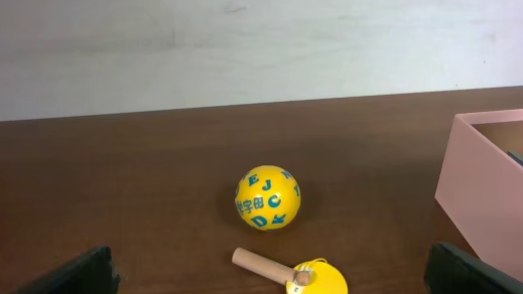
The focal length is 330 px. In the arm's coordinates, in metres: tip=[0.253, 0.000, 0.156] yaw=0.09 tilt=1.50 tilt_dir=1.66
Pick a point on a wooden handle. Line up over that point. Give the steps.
Wooden handle: pixel (280, 274)
Going straight down, the gripper lands: below the picture
Offset right in the picture ~ -0.001 m
Offset up in the picture ~ 0.118 m
Picture right, in the arm's axes = (cos(yaw), sin(yaw)) = (cos(0.09), sin(0.09)) = (0.996, 0.090)
Picture up, in the arm's axes = (-sin(yaw), cos(yaw)) = (-0.090, 0.996)
Move = offset right * picture right + offset up * picture up = -0.001 * (0.996, 0.090) + 0.118 * (-0.090, 0.996) = (-0.012, 0.117) m
Goal = tip + move = (0.253, 0.000) + (-0.012, 0.117) = (0.241, 0.117) m
Length of the move = sqrt((-0.012)**2 + 0.117**2) = 0.118 m
Already lined up (within 0.02 m)? 0.118 >= 0.02, so no
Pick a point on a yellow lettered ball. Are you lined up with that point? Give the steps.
Yellow lettered ball: pixel (267, 193)
Going straight down, the gripper lands: below the picture
Offset right in the picture ~ -0.010 m
Offset up in the picture ~ 0.174 m
Picture right, in the arm's axes = (cos(yaw), sin(yaw)) = (cos(0.09), sin(0.09)) = (0.996, 0.090)
Picture up, in the arm's axes = (-sin(yaw), cos(yaw)) = (-0.090, 0.996)
Move = offset right * picture right + offset up * picture up = -0.010 * (0.996, 0.090) + 0.174 * (-0.090, 0.996) = (-0.026, 0.172) m
Goal = tip + move = (0.253, 0.000) + (-0.026, 0.172) = (0.227, 0.172) m
Length of the move = sqrt((-0.026)**2 + 0.172**2) = 0.174 m
Lined up (within 0.02 m)? 0.174 >= 0.02, so no
